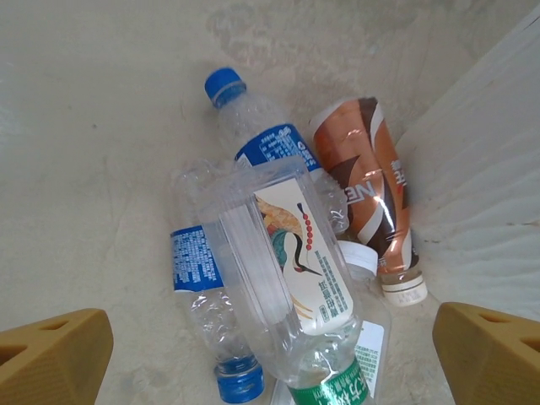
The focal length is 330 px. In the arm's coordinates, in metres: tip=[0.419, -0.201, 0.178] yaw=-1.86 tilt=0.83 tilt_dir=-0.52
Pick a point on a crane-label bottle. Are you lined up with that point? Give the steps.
Crane-label bottle: pixel (291, 274)
Spot straight below the gripper: (218, 320)
Gap right in the picture ≈ 0.024 m
Gap up in the picture ≈ 0.021 m
Picture right, in the arm's axes = (cos(yaw), sin(yaw)) = (cos(-1.86), sin(-1.86)) = (-0.285, -0.958)
Picture up, in the arm's axes = (-sin(yaw), cos(yaw)) = (0.958, -0.285)
Move = gap right × picture right + gap up × picture up = 0.024 × (-0.285, -0.958) + 0.021 × (0.958, -0.285) = (0.013, -0.029) m
New position = tip + move = (0.419, -0.201) + (0.013, -0.029) = (0.432, -0.230) m
Distance to move = √(0.013² + (-0.029)²) = 0.032 m
Lined up (within 0.02 m)? 0.032 ≥ 0.02, so no
